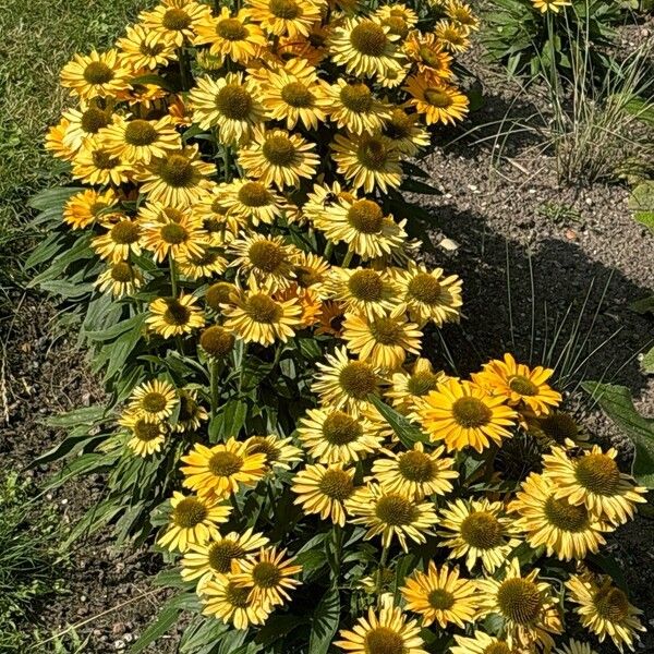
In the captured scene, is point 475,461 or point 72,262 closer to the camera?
point 475,461

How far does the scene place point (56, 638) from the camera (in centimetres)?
292

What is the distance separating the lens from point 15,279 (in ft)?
12.5

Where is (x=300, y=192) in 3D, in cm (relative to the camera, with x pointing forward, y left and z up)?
(296, 8, 41)

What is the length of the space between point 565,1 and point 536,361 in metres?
2.05

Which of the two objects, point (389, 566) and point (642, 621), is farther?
point (642, 621)

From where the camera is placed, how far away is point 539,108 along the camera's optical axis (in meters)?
5.05

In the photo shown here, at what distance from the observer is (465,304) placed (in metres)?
3.99

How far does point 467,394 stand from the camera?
231cm

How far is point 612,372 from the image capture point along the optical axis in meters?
3.83

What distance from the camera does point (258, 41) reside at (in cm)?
290

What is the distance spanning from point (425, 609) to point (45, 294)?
7.52 feet

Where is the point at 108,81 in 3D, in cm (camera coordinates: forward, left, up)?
(319, 72, 81)

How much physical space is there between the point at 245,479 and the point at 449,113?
148 cm

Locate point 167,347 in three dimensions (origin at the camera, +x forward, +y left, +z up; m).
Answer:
(2.99, 0.49, -0.06)

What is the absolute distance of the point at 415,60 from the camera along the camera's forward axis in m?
3.24

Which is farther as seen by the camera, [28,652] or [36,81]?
[36,81]

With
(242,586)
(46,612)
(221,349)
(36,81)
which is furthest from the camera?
(36,81)

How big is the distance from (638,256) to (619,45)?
175 cm

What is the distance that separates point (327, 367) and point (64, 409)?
1470 mm

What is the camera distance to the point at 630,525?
3.30m

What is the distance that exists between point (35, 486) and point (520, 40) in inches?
134

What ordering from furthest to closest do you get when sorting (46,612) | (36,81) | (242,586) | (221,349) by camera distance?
(36,81) > (46,612) > (221,349) > (242,586)
